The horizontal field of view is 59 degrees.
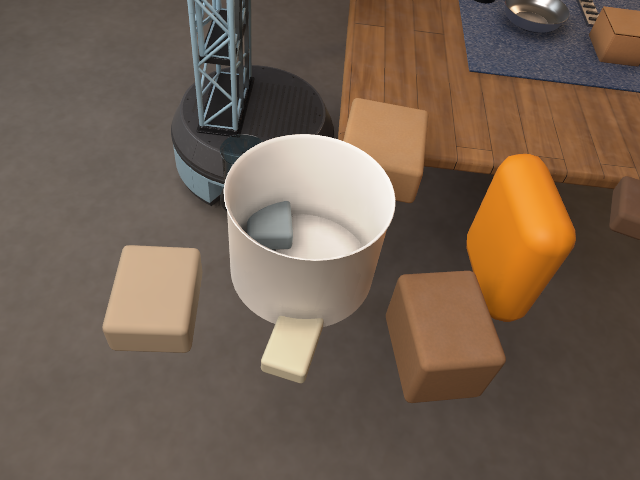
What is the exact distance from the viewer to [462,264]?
2.11 m

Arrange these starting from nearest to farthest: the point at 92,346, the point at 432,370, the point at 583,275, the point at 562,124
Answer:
1. the point at 432,370
2. the point at 562,124
3. the point at 92,346
4. the point at 583,275

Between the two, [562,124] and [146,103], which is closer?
[562,124]

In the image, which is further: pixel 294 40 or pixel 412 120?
pixel 294 40

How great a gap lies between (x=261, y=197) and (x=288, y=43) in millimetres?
2016

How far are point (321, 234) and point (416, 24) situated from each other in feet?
2.95

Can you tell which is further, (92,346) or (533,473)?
(92,346)

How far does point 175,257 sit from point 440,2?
130.9 cm

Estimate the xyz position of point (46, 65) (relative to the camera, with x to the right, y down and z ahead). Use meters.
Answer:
(-1.263, -0.806, 2.623)

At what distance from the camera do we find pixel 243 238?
903 millimetres

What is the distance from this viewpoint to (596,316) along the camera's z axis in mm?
2020

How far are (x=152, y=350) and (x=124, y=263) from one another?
0.16 meters

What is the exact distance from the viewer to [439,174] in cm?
240.4

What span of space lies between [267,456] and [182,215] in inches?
37.57

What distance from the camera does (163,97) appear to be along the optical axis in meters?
2.56

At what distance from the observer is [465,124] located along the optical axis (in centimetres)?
145.2

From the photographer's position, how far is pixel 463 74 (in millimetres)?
1589

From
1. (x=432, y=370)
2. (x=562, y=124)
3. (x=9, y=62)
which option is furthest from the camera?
(x=9, y=62)

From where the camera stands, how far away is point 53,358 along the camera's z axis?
5.709ft

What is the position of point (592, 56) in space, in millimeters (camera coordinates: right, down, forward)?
(813, -548, 1695)

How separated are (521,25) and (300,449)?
55.88 inches

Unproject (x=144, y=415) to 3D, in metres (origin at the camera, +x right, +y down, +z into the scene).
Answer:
(-0.512, 0.512, 1.656)

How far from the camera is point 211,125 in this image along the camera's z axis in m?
1.98
